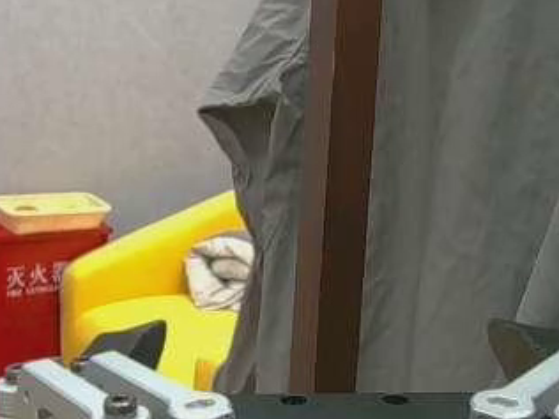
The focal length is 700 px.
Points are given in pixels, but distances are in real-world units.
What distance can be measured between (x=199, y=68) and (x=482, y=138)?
1.912 metres

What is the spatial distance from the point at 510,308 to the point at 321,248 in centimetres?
11.4

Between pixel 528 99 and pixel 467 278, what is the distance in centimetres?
11.3

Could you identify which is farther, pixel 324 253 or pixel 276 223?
pixel 276 223

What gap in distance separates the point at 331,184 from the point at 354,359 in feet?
0.368

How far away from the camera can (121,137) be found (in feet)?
6.960

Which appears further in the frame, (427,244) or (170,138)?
(170,138)

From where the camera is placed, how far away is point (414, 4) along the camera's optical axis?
43.7 cm

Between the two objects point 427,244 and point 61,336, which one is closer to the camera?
point 427,244

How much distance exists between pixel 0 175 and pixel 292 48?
155.9 centimetres

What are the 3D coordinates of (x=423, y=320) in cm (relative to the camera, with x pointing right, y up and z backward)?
(9.4, -7.2, -45.5)

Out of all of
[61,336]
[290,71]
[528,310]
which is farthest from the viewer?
[61,336]

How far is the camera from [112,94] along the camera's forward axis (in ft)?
6.837

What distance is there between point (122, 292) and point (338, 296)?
5.187 feet

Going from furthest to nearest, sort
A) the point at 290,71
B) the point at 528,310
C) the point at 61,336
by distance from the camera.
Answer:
1. the point at 61,336
2. the point at 290,71
3. the point at 528,310

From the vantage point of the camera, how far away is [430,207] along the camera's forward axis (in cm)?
44.8

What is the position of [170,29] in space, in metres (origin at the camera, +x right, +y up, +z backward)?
(-0.339, 0.566, -2.161)

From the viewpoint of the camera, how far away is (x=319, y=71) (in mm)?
414

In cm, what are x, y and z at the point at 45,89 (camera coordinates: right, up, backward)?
(-66.1, 34.1, -196.3)

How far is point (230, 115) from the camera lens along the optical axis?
0.594m

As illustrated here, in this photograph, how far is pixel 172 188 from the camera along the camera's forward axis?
2.254 meters

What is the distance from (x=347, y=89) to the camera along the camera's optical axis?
40.3 centimetres

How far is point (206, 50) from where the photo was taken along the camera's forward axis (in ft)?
7.385
